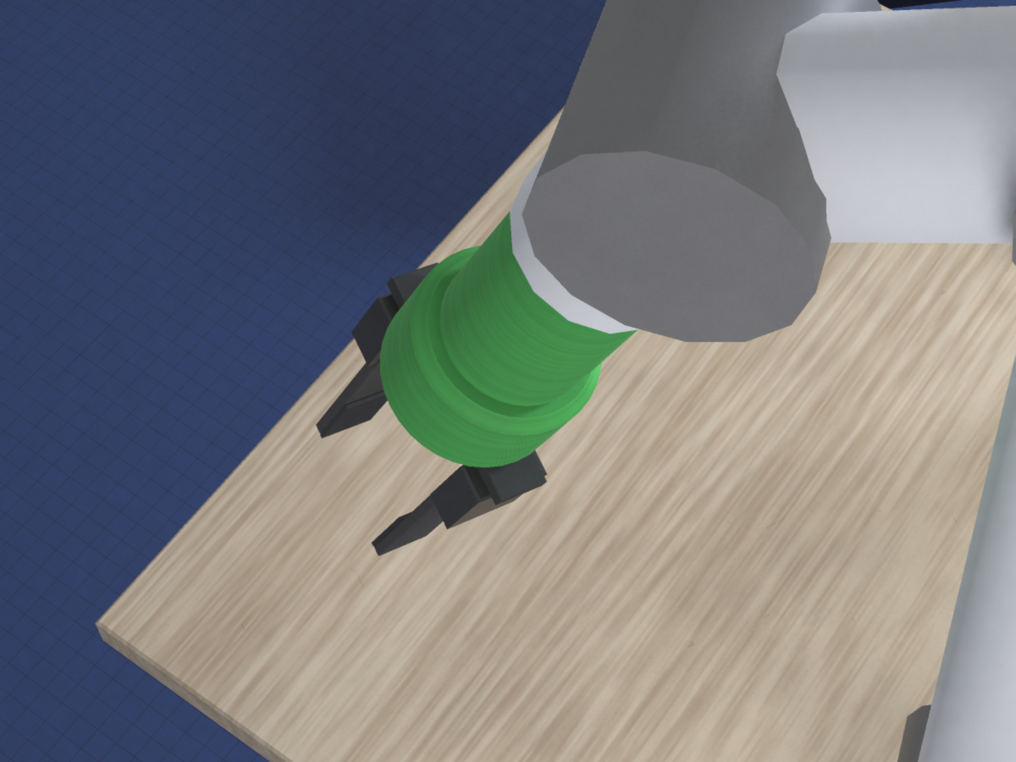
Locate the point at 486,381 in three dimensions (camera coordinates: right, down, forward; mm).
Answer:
(-7, 0, 578)

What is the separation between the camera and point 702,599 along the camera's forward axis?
1096mm

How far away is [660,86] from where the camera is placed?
437 mm

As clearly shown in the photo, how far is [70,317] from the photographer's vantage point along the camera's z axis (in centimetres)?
226.9

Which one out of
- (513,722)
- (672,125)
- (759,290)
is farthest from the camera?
(513,722)

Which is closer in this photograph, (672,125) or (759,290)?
(672,125)

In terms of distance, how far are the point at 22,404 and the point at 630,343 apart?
3.985 feet

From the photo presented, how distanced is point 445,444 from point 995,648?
0.208 metres

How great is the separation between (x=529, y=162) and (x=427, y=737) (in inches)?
16.91

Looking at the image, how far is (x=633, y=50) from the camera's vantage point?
45.0 centimetres

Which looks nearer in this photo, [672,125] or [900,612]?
[672,125]

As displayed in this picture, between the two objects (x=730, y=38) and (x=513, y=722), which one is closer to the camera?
(x=730, y=38)

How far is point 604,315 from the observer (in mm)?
517

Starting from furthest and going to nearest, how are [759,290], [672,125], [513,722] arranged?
[513,722]
[759,290]
[672,125]

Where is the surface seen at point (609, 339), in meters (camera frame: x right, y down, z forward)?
(0.030, -0.013, 0.540)

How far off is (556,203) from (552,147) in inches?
0.55

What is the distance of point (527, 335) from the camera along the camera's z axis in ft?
1.790

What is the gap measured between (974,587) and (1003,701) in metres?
0.061

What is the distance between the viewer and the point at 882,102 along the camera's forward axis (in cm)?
43.2

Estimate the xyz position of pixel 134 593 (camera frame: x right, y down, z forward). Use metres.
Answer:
(-0.228, 0.130, 1.098)

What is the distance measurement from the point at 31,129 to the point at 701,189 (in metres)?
2.132

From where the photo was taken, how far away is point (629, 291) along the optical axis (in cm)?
47.6

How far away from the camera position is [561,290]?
51.5 centimetres
